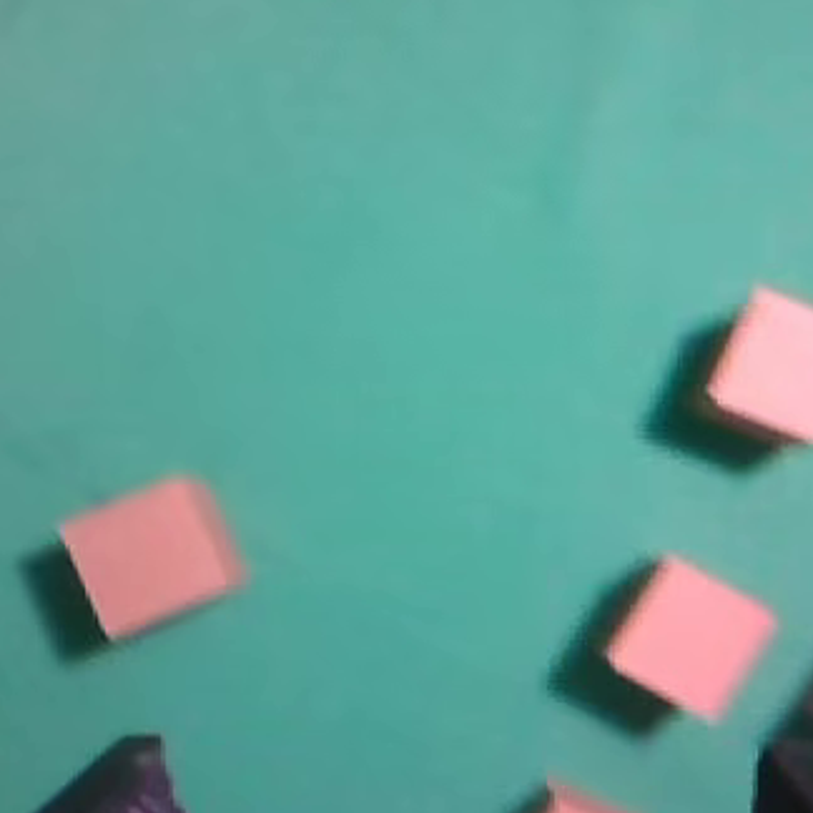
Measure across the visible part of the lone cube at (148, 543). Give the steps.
Actual size ≈ 3.0 cm
Endpoints: (127, 495), (179, 613)
Apparent size = √((179 - 127)² + (613 - 495)²) = 129 px
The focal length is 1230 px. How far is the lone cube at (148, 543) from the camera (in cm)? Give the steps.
Distance from the camera = focal length × actual size / apparent size = 1230 × 3.0 / 129 = 28.6 cm
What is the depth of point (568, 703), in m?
0.32
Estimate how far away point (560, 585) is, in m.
0.32
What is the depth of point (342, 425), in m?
0.32
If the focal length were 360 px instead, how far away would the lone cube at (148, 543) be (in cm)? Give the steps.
Distance from the camera = focal length × actual size / apparent size = 360 × 3.0 / 129 = 8.4 cm
